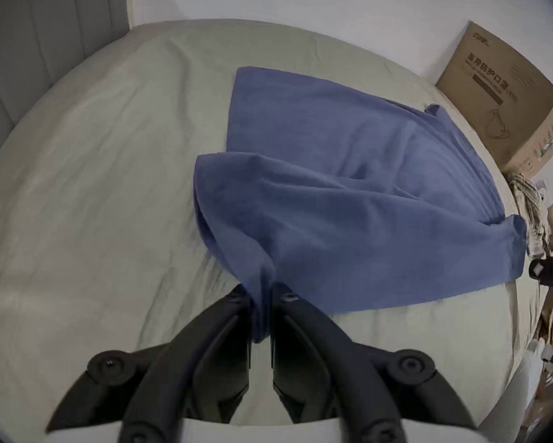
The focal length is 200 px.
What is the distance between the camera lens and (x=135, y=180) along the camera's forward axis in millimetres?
145

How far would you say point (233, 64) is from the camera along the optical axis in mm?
270

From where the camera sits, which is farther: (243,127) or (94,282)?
(243,127)

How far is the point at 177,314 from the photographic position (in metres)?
0.11

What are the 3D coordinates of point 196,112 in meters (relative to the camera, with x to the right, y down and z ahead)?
(-0.090, -0.123, 0.196)

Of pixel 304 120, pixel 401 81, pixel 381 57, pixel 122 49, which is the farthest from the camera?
pixel 381 57

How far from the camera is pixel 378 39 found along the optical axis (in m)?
0.56

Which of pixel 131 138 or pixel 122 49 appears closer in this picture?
pixel 131 138

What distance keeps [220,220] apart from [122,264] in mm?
81

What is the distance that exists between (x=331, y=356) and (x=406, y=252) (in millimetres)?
143

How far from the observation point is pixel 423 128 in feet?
0.92

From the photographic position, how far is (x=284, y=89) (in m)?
0.24

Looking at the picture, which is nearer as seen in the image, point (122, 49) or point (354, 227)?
point (354, 227)

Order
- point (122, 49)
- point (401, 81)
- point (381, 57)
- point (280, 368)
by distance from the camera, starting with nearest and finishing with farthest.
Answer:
point (280, 368), point (122, 49), point (401, 81), point (381, 57)

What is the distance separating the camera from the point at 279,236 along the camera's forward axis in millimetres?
148

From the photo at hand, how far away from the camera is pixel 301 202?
0.532 feet

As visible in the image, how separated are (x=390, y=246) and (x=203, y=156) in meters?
0.18

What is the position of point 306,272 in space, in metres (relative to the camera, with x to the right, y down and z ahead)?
(0.021, 0.036, 0.140)

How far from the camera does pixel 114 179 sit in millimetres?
140

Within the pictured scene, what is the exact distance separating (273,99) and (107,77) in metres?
0.31

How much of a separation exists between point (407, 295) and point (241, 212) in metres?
0.16

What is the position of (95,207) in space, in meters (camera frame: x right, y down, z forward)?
(-0.151, -0.008, 0.126)

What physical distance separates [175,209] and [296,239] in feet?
0.31
